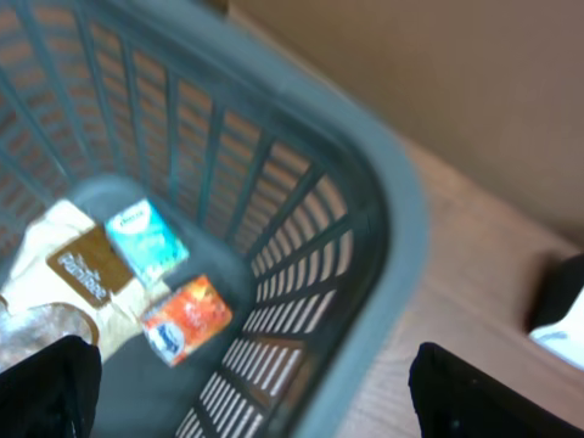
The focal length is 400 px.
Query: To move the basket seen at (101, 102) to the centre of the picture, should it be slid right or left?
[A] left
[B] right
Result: [B] right
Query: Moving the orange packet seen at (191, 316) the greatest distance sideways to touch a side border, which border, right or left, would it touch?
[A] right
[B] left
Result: [A] right
